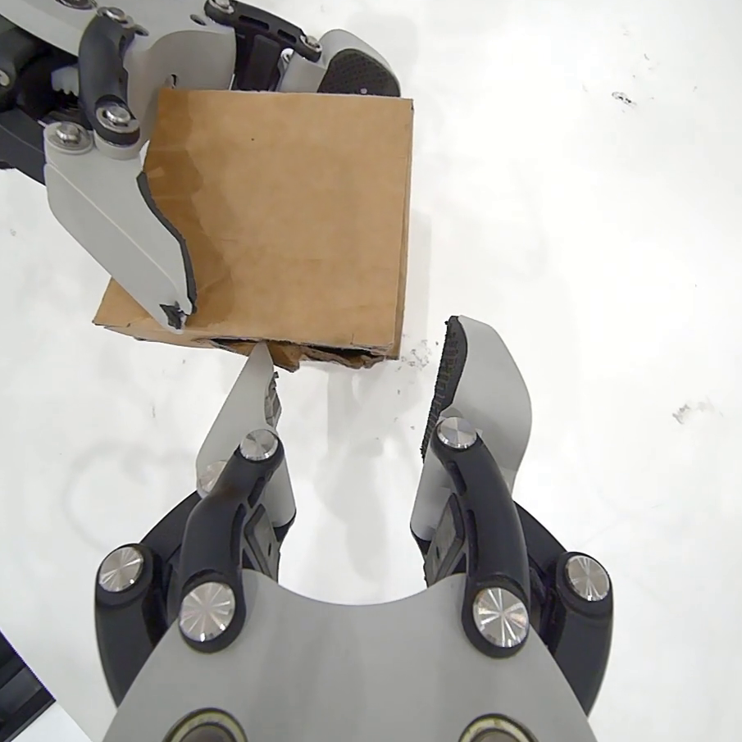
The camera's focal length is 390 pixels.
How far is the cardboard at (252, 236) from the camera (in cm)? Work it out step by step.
Actual span ≈ 8.1 cm
Edge pixels: (247, 350), (260, 92)
Span in the image = √((260 − 247)² + (350 − 92)²) = 258 px
Distance = focal length × actual span / span in the image = 390 × 8.1 / 258 = 12.2 cm
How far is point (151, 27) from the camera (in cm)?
10.6
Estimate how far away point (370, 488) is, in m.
0.195
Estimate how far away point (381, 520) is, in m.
0.194
